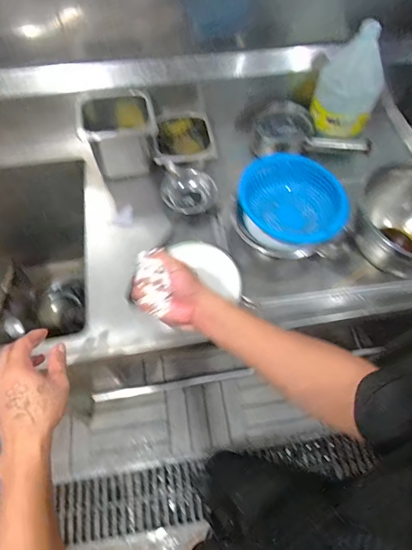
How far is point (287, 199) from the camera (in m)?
0.72
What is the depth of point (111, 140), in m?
0.81
